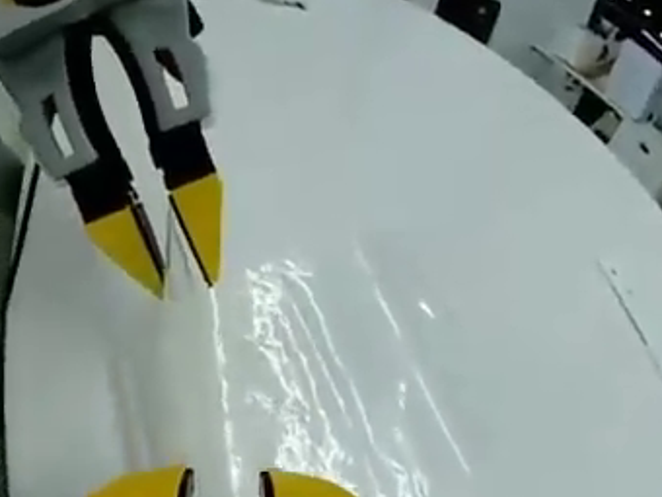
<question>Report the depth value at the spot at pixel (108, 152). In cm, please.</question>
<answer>14.7 centimeters</answer>
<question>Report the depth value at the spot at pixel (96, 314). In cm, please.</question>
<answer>20.2 centimeters</answer>
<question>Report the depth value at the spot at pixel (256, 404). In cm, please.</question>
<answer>20.2 centimeters</answer>
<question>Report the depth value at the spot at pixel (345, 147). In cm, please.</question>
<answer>40.4 centimeters</answer>
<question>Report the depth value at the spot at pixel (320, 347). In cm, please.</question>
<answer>23.9 centimeters</answer>
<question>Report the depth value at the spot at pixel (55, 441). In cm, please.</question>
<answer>14.8 centimeters</answer>
